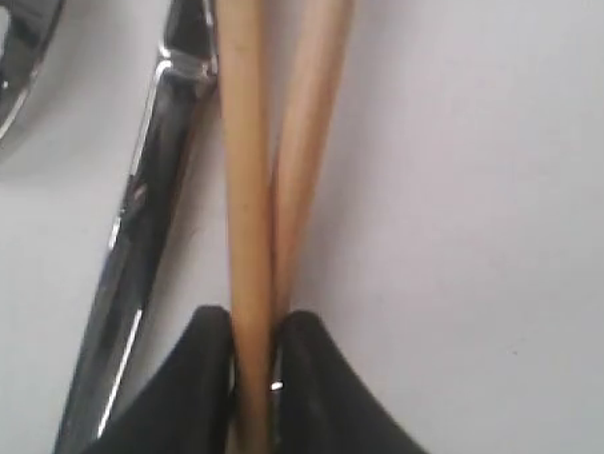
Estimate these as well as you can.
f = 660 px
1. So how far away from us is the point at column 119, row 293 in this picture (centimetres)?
About 12.5 cm
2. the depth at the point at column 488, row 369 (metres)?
About 0.146 m
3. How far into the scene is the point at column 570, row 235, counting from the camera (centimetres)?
About 13.6 cm
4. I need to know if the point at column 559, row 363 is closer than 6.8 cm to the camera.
Nope
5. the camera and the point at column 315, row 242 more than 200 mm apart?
Nope
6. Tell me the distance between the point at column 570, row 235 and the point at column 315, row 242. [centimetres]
About 5.1 cm
